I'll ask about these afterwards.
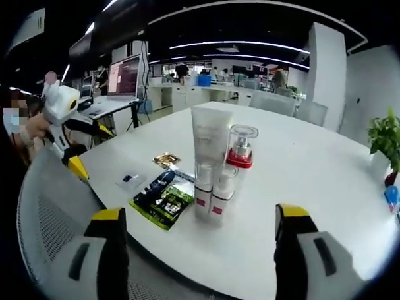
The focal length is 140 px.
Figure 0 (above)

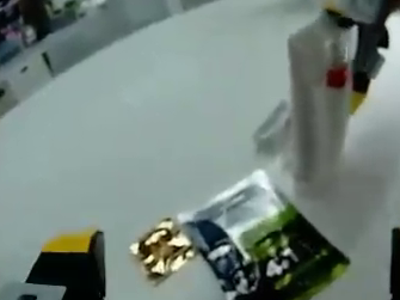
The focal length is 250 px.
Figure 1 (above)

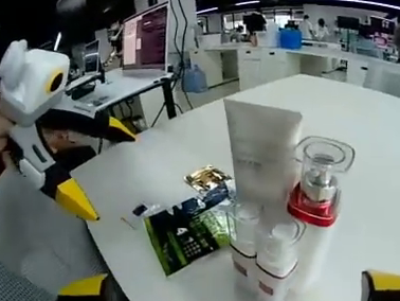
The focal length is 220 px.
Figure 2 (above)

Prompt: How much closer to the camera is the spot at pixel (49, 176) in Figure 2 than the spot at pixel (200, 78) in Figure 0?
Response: 257.3 centimetres

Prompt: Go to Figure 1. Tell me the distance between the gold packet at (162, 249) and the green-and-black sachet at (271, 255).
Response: 11.9 centimetres

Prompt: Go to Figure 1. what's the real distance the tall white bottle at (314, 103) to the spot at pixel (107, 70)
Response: 71.7 centimetres

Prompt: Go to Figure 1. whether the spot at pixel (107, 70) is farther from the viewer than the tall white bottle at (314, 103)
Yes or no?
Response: yes

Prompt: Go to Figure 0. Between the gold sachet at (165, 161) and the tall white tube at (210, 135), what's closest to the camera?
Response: the tall white tube

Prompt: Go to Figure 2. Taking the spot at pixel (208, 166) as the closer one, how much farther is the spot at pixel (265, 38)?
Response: 221.4 centimetres

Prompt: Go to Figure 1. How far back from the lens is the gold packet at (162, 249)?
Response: 27.0 centimetres

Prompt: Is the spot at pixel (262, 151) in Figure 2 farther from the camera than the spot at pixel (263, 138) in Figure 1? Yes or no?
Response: no

